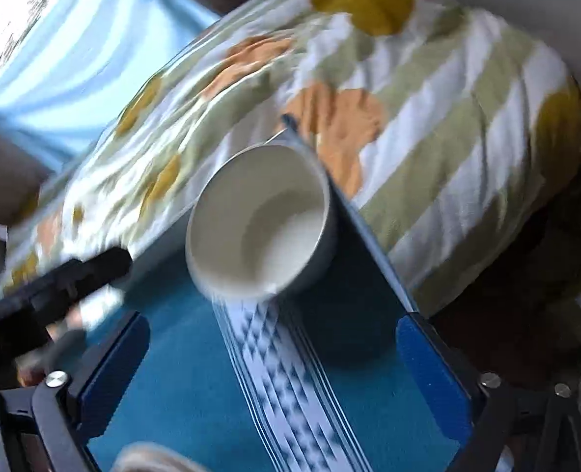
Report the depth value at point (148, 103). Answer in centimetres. 81.3 cm
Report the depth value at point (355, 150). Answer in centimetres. 45.7 cm
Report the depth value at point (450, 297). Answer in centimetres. 44.7 cm
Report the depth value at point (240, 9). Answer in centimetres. 82.9 cm
